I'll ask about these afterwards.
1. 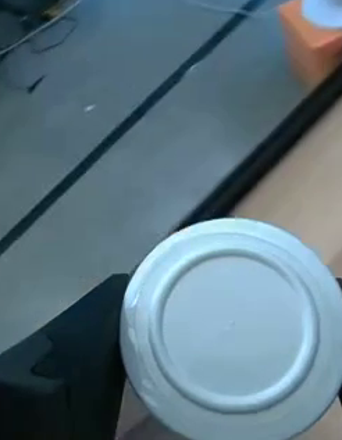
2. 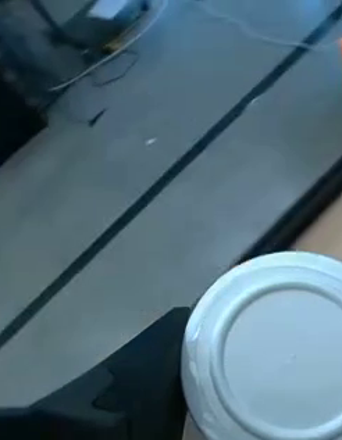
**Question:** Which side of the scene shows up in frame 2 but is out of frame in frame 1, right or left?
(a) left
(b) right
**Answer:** (a)

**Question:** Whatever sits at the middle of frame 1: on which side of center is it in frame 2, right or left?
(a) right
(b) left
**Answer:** (a)

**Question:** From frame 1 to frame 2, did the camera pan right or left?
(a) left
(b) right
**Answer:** (a)

